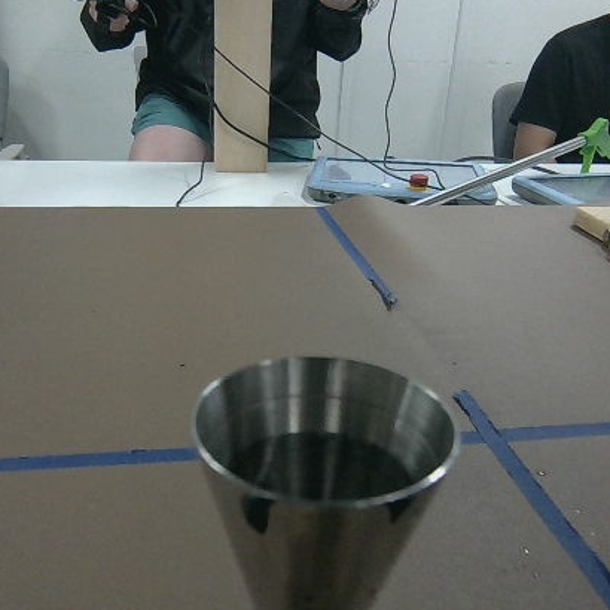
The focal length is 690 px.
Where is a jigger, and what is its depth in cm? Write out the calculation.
Pixel: (328, 453)
Endpoints: (294, 357), (380, 587)
Apparent span = √((380 - 294)² + (587 - 357)²) = 246 px
True span ≈ 4.7 cm
Depth = focal length · true span / apparent span = 690 · 4.7 / 246 = 13.2 cm
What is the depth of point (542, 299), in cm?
49.0
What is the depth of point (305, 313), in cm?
45.3
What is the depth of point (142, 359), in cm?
38.7
